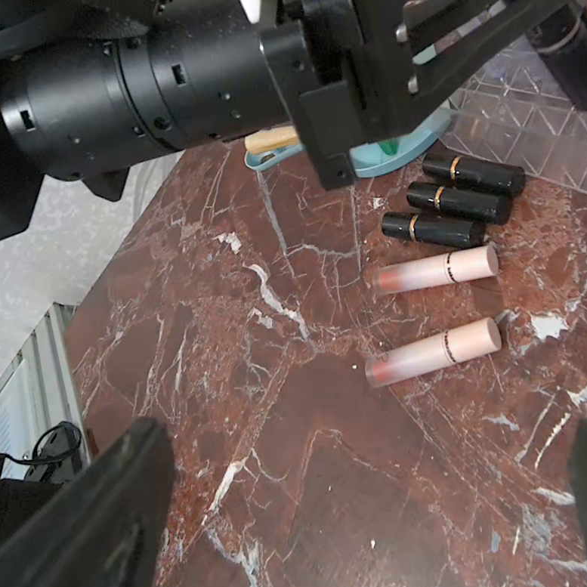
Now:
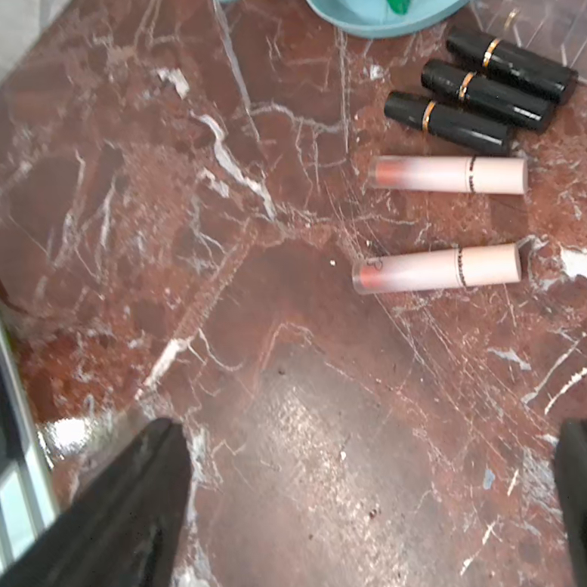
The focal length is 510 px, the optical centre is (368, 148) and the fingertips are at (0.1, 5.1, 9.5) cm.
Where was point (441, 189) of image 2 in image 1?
[431, 284]
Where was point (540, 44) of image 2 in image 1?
[491, 154]
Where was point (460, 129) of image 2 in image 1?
[439, 232]
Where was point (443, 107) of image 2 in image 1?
[424, 218]
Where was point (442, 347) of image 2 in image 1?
[446, 424]
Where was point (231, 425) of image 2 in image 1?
[280, 534]
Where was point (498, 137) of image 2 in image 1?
[466, 232]
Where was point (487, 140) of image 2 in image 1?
[460, 236]
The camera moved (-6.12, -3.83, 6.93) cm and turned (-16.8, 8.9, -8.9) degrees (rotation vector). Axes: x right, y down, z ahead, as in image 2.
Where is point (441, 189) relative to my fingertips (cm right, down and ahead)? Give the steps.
In image 1: (431, 284)
Lens distortion: small
Corrected for the turn = (431, 284) rotated by (16.8, -8.9, 8.9) degrees = (341, 133)
Disparity in x = 341 − 441 = -100 px
Pixels from centre = 341 − 368 = -27 px
Depth = (focal length × move right − pixels from centre × move ahead) ÷ disparity = (510 × (-6.12) − (-27) × 6.93) ÷ (-100) = (-3121.2 − (-187.11)) ÷ (-100) = -2934.09 ÷ (-100) = 29.3 cm
Right of the camera ≈ 4.2 cm
Down from the camera ≈ 2.2 cm
Offset = (right, down, depth) − fingertips = (4.2, 2.2, 29.3) − (0.1, 5.1, 9.5) = (4.1, -2.9, 19.8) cm
Between the fingers? no
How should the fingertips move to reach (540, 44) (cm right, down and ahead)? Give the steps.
In image 1: (491, 154)
Lens distortion: small
Corrected for the turn = (491, 154) rotated by (16.8, -8.9, 8.9) degrees = (422, 16)
Disparity in x = 422 − 540 = -118 px
Pixels from centre = 422 − 368 = 54 px
Depth = (focal length × move right − pixels from centre × move ahead) ÷ disparity = (510 × (-6.12) − 54 × 6.93) ÷ (-118) = (-3121.2 − 374.22) ÷ (-118) = -3495.42 ÷ (-118) = 29.6 cm
Right of the camera ≈ 10.0 cm
Down from the camera ≈ -5.6 cm
Offset = (right, down, depth) − fingertips = (10.0, -5.6, 29.6) − (0.1, 5.1, 9.5) = (9.9, -10.7, 20.1) cm
Between the fingers? no
